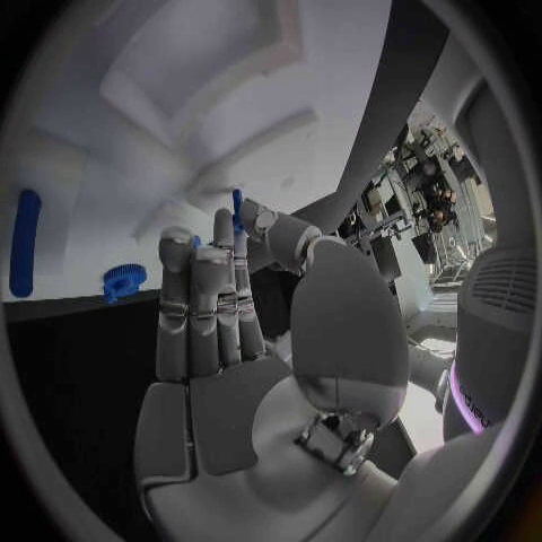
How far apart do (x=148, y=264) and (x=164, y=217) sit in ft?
0.34

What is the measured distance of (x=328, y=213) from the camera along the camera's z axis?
0.34 metres

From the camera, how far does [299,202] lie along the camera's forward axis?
0.22 metres

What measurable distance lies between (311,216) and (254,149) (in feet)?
0.79

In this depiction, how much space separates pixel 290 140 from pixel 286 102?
28 mm

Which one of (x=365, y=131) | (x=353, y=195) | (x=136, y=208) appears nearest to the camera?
(x=136, y=208)

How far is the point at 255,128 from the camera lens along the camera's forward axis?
0.273 feet

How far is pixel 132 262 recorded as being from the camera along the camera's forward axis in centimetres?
14.9

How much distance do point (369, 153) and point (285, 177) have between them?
0.424 ft

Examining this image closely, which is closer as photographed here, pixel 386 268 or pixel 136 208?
pixel 136 208

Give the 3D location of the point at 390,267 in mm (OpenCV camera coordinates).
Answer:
(1016, -20, 1007)

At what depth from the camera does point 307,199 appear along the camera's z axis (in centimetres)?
22.1

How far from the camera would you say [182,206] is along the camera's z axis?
118 millimetres

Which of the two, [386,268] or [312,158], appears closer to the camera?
[312,158]

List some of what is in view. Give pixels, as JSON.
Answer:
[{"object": "blue bar", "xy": [26, 239]}, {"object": "board", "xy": [136, 136]}]

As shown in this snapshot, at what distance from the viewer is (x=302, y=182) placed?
16.5 cm

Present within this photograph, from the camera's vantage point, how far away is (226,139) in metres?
0.08

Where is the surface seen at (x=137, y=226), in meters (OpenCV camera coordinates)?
(-0.118, -0.032, 0.106)
